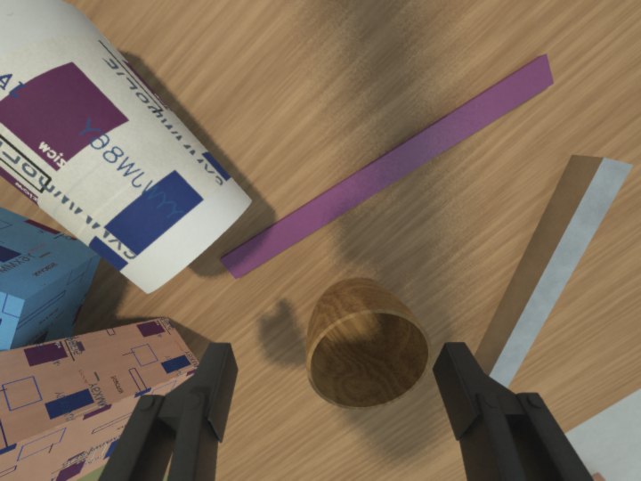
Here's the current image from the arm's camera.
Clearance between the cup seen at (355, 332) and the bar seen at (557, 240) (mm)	80
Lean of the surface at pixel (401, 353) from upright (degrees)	8
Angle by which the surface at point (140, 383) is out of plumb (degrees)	0
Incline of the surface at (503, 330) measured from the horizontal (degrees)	90
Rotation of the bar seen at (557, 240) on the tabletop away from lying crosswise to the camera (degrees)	78
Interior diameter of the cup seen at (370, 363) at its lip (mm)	68
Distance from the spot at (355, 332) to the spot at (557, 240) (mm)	147
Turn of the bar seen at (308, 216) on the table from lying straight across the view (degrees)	32
